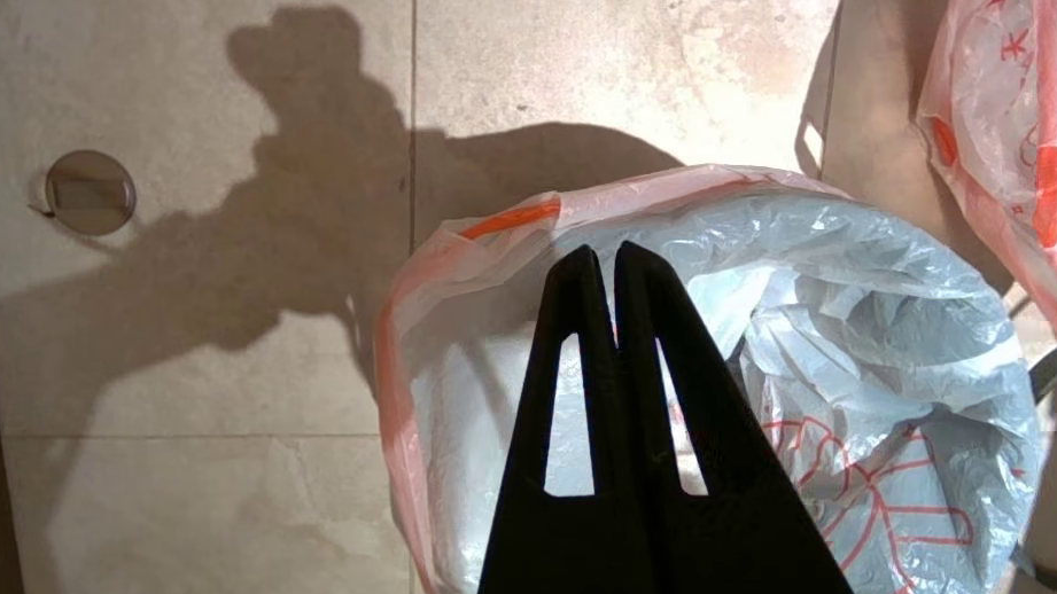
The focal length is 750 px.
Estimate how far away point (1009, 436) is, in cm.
31.3
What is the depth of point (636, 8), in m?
0.536
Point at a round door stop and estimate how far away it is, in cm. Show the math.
Position in the image: (88, 182)
Opposite edges: (45, 193), (135, 193)
Size in the image = 135 - 45 = 90 px
True size ≈ 6.3 cm
Depth = focal length * true size / size in the image = 750 * 6.3 / 90 = 52.5 cm
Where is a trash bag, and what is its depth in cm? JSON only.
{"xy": [869, 423], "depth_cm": 37.4}
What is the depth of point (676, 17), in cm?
53.9
